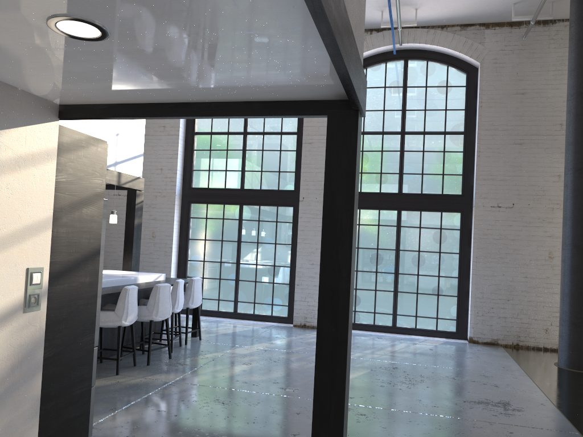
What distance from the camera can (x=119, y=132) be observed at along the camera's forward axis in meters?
7.17

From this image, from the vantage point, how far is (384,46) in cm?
900

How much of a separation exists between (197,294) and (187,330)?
1.73ft

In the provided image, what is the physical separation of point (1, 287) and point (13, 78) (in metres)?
1.10

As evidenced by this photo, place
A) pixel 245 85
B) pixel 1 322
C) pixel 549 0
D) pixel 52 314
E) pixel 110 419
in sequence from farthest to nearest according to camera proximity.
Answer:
1. pixel 549 0
2. pixel 110 419
3. pixel 52 314
4. pixel 1 322
5. pixel 245 85

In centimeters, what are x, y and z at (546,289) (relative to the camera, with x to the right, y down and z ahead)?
(413, 103, 818)

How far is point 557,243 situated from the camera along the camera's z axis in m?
8.17

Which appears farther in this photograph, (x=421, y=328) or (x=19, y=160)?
(x=421, y=328)

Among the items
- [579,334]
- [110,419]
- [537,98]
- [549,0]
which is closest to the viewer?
[110,419]

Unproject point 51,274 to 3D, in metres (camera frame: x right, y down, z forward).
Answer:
(-1.52, 0.31, 3.19)

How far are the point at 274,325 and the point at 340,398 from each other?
6.76 meters

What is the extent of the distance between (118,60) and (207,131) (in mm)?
7962

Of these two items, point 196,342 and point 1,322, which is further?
point 196,342

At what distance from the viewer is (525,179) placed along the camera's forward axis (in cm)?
833

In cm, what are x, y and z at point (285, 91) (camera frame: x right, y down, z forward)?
(-3, -69, 258)

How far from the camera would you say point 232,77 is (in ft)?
7.85

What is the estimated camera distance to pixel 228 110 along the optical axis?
282cm

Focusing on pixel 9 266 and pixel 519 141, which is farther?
pixel 519 141

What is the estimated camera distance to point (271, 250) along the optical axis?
31.6ft

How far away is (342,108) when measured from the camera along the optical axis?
2.66 meters

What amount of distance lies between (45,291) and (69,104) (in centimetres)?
114

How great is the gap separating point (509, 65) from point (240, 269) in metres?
5.98

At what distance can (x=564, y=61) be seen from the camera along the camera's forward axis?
8270 mm
